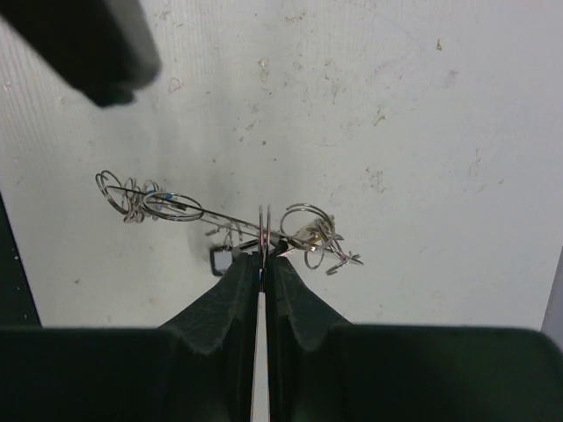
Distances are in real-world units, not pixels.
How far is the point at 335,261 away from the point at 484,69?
10.70 inches

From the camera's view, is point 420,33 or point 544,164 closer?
point 420,33

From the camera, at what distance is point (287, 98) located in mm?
355

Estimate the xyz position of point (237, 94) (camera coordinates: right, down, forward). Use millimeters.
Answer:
(-40, -103, 336)

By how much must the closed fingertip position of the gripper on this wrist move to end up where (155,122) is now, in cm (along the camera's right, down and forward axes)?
(-9.9, -9.3, 17.0)

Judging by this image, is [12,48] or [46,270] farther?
[46,270]

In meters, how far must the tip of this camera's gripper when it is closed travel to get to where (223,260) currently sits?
0.243

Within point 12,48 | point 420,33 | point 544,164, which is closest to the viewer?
point 12,48

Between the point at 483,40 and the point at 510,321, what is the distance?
0.440 m

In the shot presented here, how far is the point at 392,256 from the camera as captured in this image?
47.4 cm

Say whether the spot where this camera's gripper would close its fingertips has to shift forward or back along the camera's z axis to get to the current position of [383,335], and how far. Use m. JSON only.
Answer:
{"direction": "back", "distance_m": 0.115}

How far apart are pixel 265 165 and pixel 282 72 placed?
87 mm

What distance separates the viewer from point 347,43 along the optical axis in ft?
1.179

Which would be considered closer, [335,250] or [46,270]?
[46,270]

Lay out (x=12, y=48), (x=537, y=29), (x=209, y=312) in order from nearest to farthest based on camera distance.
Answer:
(x=209, y=312), (x=12, y=48), (x=537, y=29)

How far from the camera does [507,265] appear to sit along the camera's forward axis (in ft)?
1.858

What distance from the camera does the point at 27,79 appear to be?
27.5 centimetres

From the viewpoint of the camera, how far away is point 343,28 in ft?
1.158

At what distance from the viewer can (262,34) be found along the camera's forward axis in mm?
328

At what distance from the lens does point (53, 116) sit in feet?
0.947

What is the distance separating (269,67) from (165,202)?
153 millimetres

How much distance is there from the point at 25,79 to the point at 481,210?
517mm

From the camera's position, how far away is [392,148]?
0.419 metres

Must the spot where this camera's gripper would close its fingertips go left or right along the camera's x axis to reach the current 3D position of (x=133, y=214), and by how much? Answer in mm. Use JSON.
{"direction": "left", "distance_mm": 125}

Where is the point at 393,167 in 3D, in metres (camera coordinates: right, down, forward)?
(0.124, -0.048, 0.428)

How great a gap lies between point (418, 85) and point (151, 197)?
0.293 meters

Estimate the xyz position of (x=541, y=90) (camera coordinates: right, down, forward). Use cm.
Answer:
(31.8, -14.7, 47.3)
